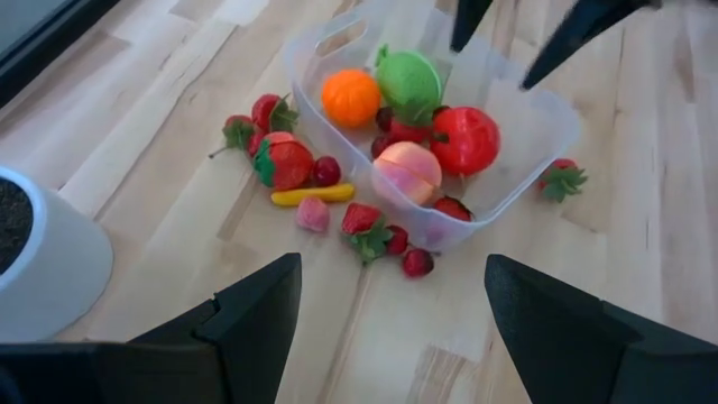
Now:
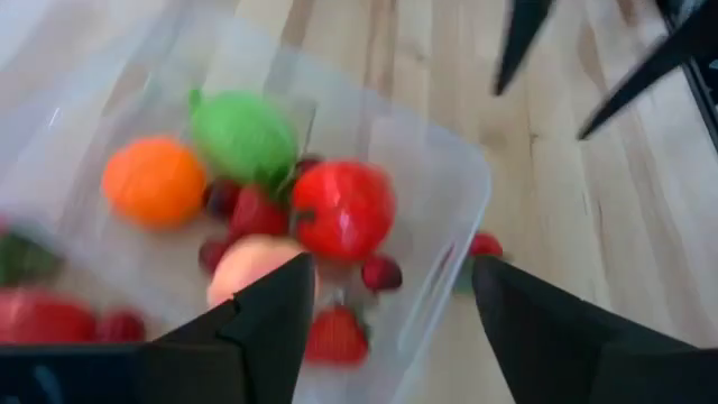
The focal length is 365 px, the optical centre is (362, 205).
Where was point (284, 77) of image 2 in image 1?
[430, 44]
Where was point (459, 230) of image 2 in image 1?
[547, 163]
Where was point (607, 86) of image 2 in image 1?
[694, 84]
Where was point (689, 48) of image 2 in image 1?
out of view
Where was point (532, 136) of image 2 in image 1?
[617, 111]
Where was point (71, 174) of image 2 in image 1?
[294, 85]
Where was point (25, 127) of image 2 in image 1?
[268, 54]
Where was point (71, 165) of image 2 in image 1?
[294, 79]
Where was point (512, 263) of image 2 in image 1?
[584, 191]
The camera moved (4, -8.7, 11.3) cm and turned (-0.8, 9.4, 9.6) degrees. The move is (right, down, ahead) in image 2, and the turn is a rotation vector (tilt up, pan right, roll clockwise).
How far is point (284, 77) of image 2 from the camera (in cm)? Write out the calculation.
In image 1: (430, 44)
Lens distortion: small
With the camera's turn undone = (430, 44) rotated by (0.8, -9.4, -9.6) degrees = (342, 36)
Disparity in x = 342 − 284 = 58 px
Pixels from centre = 342 − 362 = -20 px
Depth = (focal length × move right − pixels from centre × move ahead) ÷ disparity = (365 × 4 − (-20) × 11.3) ÷ 58 = (1460 − (-226)) ÷ 58 = 1686 ÷ 58 = 29.1 cm
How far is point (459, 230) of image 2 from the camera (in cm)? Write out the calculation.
In image 1: (547, 163)
Lens distortion: small
With the camera's turn undone = (547, 163) rotated by (0.8, -9.4, -9.6) degrees = (468, 137)
Disparity in y = 137 − 230 = -93 px
Pixels from centre = 137 − 205 = -68 px
Depth = (focal length × move down − pixels from centre × move ahead) ÷ disparity = (365 × (-8.7) − (-68) × 11.3) ÷ (-93) = (-3175.5 − (-768.4)) ÷ (-93) = -2407.1 ÷ (-93) = 25.9 cm
